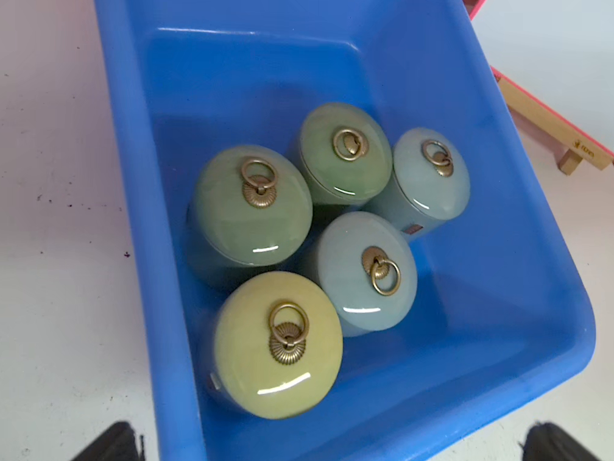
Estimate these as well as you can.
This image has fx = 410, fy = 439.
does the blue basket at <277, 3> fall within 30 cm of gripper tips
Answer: Nope
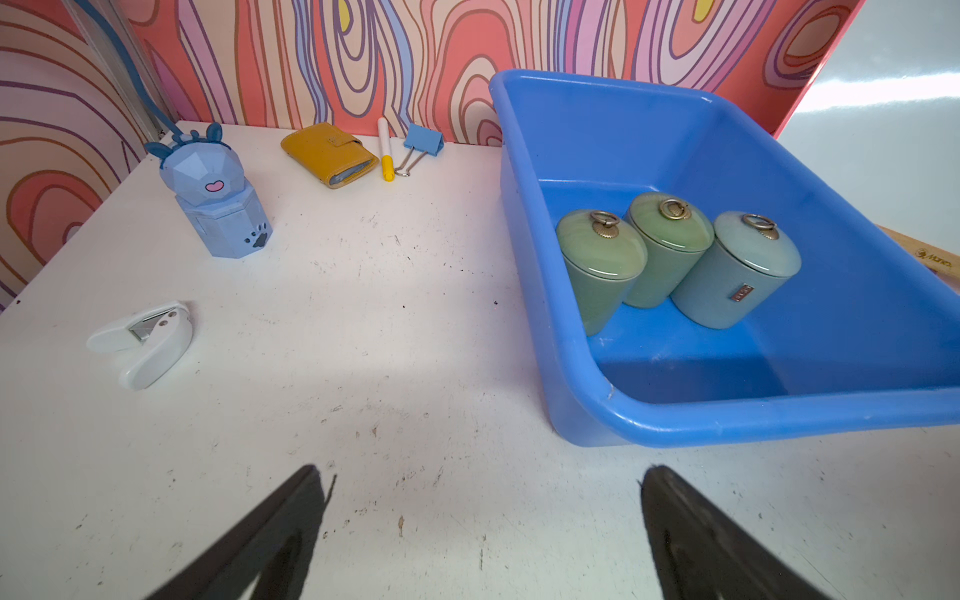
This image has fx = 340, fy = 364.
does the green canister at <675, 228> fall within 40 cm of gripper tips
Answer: Yep
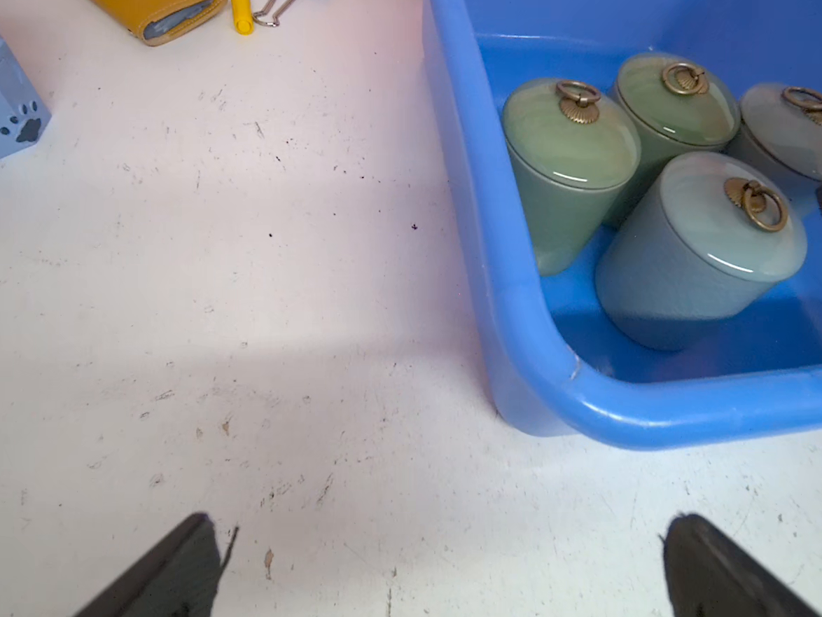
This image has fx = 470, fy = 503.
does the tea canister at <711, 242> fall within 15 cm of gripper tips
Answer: Nope
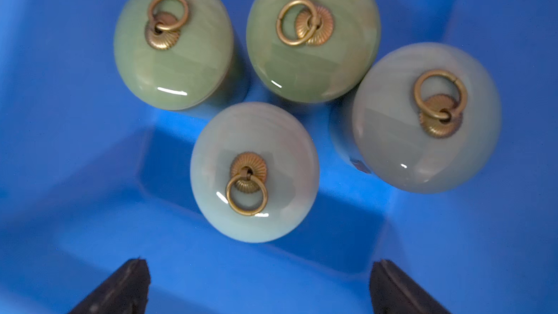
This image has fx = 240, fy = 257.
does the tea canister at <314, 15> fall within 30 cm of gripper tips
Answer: Yep
